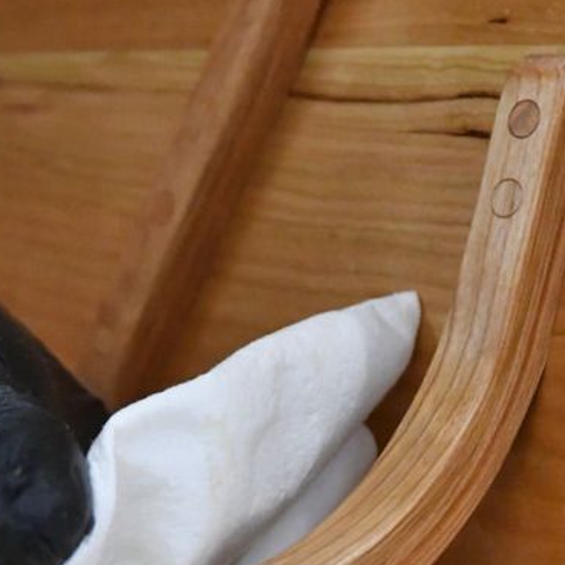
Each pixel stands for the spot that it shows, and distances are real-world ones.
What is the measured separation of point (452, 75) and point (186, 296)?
0.14m

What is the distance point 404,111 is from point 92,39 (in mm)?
188

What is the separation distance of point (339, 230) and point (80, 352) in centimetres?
13

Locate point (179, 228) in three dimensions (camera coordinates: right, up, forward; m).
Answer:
(-0.04, 0.02, 0.57)

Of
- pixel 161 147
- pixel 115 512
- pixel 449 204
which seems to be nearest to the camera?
pixel 115 512

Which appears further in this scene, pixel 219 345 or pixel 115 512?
pixel 219 345

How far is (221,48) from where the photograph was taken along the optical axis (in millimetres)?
562

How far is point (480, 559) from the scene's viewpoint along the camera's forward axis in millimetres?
483

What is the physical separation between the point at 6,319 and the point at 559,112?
0.17 meters

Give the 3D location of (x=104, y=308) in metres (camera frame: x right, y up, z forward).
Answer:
(-0.07, -0.01, 0.59)

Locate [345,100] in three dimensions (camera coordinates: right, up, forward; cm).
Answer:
(2, 7, 55)

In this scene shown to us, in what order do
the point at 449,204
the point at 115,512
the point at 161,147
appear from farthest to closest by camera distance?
the point at 161,147
the point at 449,204
the point at 115,512

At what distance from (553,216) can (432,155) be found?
0.07 m

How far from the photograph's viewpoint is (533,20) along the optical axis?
493 mm

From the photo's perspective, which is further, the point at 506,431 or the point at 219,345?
the point at 219,345

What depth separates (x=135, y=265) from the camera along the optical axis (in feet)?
1.90

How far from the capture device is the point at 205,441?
0.45 meters

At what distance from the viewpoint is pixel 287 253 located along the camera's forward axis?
0.56 metres

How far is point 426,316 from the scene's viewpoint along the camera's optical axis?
0.51m

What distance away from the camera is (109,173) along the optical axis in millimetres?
636

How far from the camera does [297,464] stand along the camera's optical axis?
486 mm

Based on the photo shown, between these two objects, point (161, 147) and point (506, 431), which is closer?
point (506, 431)

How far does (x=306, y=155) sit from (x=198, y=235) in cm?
5
